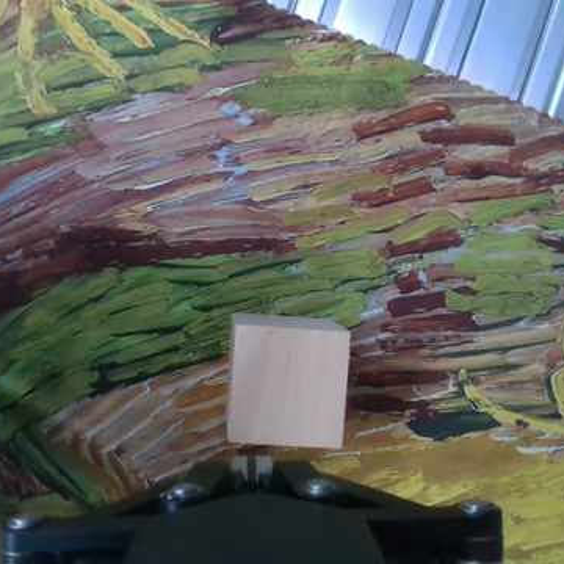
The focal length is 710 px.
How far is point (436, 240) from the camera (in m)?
0.419
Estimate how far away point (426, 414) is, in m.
0.423
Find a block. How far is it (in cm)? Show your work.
Location: (289, 359)
Opposite edges: (230, 378), (344, 384)
Size in pixels = √((344 − 230)² + (384 − 378)²) = 114 px
True size ≈ 5.9 cm
Depth = focal length × true size / size in pixels = 710 × 5.9 / 114 = 36.7 cm
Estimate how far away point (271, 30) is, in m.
0.408
